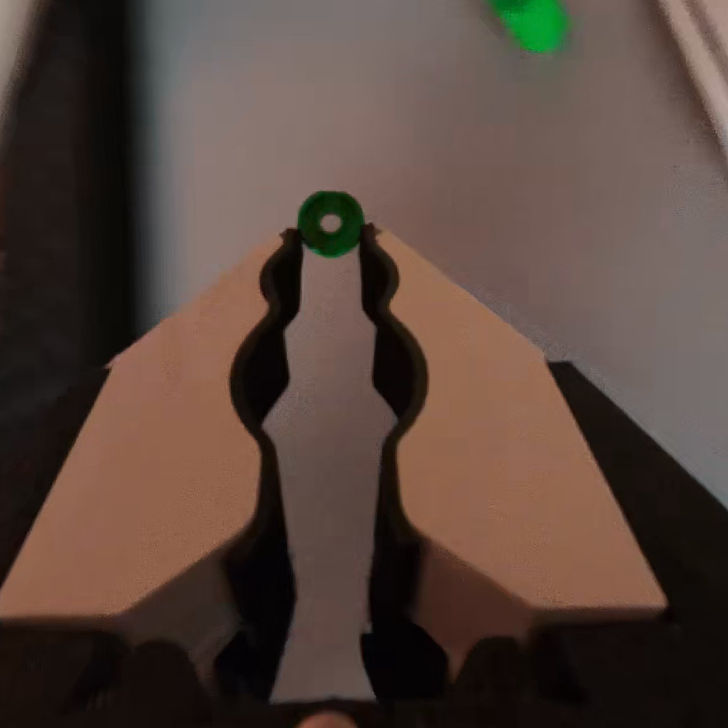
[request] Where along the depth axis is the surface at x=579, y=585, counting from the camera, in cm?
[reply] 7.0 cm
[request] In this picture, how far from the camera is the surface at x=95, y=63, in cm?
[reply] 28.6 cm
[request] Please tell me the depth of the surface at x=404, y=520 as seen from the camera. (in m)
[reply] 0.075 m
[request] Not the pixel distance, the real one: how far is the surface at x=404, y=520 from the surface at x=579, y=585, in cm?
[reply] 1.8 cm
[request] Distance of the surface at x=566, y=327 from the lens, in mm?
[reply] 178 mm
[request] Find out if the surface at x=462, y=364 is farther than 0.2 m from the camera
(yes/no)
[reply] no
